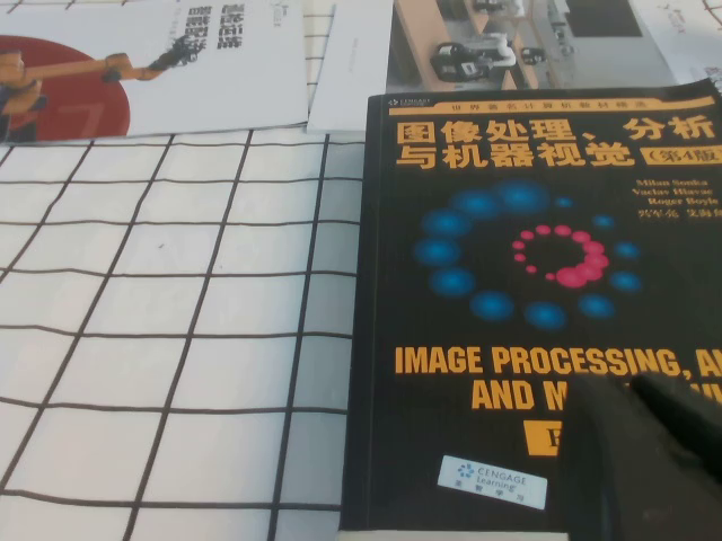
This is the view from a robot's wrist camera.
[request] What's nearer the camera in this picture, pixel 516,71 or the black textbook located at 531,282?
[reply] Of pixel 516,71 and the black textbook located at 531,282, the shallower in depth is the black textbook located at 531,282.
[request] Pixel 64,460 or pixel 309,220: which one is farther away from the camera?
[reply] Between pixel 64,460 and pixel 309,220, the more distant from the lens is pixel 309,220.
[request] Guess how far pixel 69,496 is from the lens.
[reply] Pixel 69,496 sits 25.7 cm from the camera.
